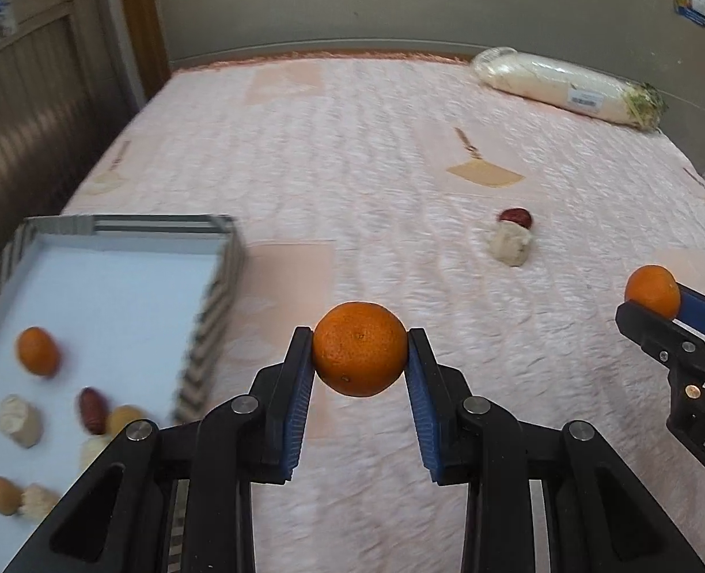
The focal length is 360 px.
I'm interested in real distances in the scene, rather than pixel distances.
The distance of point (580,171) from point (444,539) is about 36 cm.
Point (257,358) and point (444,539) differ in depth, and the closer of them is point (444,539).
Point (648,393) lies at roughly 17 cm from the camera.
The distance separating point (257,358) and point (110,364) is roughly 10 cm.
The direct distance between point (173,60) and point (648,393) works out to 92 cm.
